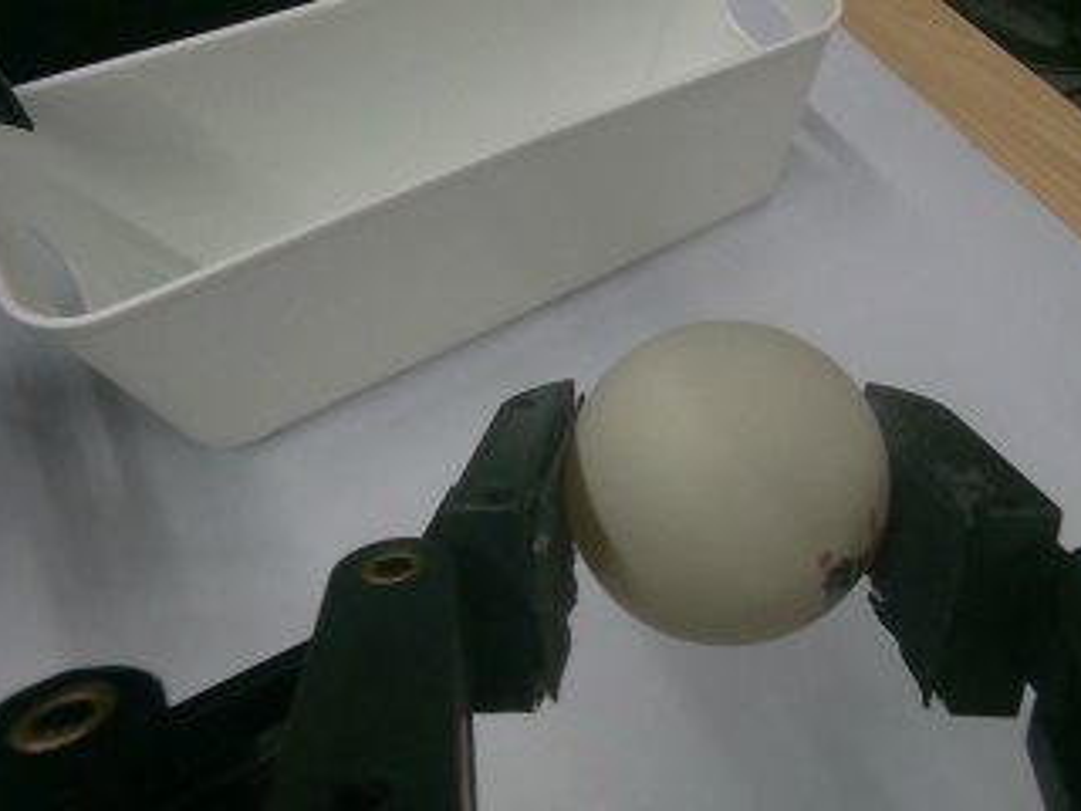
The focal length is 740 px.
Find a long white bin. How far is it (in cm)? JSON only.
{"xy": [298, 194], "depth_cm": 30.0}
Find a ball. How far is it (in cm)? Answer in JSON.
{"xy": [727, 461], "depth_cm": 7.0}
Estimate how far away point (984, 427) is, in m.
0.292
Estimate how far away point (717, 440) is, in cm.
7.1
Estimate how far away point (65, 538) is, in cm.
25.4
